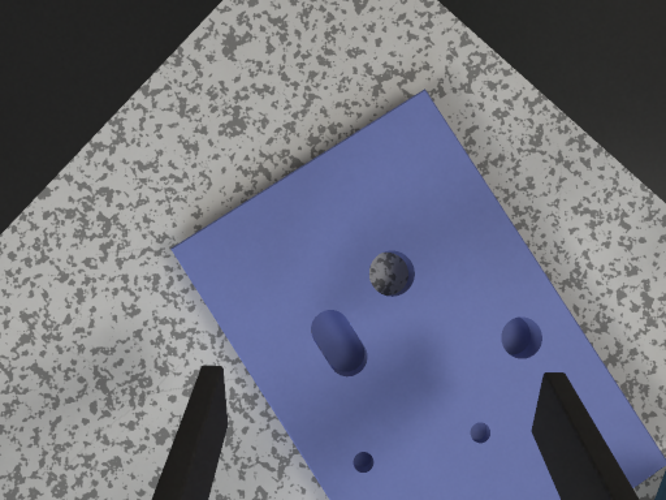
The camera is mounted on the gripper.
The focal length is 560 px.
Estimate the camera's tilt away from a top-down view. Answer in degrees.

4

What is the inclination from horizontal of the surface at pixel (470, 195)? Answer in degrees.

0

